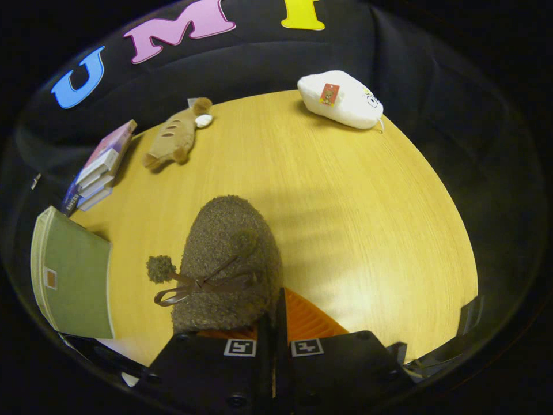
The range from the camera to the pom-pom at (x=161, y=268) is 25.2cm.
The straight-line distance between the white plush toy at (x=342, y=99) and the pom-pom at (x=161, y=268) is 46.5cm.
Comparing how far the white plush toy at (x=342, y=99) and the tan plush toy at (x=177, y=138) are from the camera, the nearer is the white plush toy.
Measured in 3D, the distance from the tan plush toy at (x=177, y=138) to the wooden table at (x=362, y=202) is 39.1cm.
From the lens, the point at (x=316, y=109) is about 35.0cm away.
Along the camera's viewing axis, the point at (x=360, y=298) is 19.4cm out.
